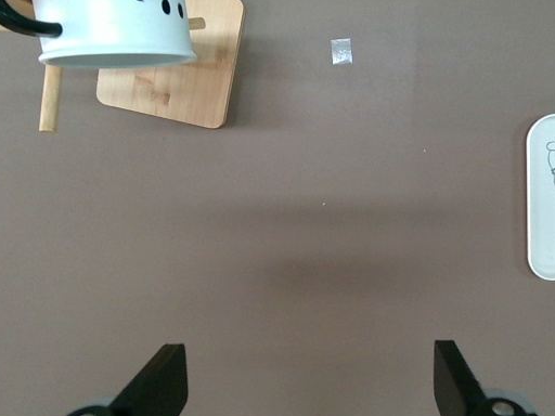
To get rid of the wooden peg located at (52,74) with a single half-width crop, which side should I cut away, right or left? left
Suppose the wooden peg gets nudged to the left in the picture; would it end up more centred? no
